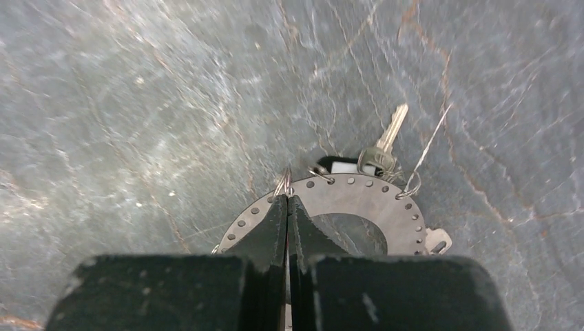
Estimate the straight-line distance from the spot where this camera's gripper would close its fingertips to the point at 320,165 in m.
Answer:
0.056

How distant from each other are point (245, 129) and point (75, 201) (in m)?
0.123

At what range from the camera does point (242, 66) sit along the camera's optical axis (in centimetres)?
18.0

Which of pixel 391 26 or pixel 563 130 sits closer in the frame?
pixel 391 26

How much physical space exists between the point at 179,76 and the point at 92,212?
4.27 inches

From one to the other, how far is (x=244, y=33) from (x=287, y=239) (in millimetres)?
132

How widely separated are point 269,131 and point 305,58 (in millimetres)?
50

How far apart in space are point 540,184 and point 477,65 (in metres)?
0.101

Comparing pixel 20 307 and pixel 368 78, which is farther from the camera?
pixel 20 307

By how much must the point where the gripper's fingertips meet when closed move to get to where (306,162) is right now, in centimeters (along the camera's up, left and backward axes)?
(1.9, -1.2, -4.8)

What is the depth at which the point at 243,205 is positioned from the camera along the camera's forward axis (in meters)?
0.202

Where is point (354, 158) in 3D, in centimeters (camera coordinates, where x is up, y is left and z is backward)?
(0.5, -4.2, -19.8)

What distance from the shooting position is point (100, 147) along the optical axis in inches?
7.35

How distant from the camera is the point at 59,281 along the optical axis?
20.9cm

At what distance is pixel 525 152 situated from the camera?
205 millimetres

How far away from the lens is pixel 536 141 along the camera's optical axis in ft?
0.667

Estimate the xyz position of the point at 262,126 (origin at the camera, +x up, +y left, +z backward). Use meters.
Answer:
(0.025, 0.018, -0.190)

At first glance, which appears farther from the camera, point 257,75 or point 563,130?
point 563,130

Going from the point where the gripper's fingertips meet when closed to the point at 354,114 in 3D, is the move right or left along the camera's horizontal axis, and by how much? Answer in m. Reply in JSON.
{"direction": "right", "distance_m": 0.043}

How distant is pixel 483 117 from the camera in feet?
0.645

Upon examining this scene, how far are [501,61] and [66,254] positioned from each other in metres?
0.317

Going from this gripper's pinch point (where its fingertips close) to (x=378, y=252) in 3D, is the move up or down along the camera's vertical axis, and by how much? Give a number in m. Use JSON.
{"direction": "down", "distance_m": 0.046}

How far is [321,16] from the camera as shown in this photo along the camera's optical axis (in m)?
0.175

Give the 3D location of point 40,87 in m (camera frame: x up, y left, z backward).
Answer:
(0.047, 0.149, -0.176)

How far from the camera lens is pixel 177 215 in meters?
0.201
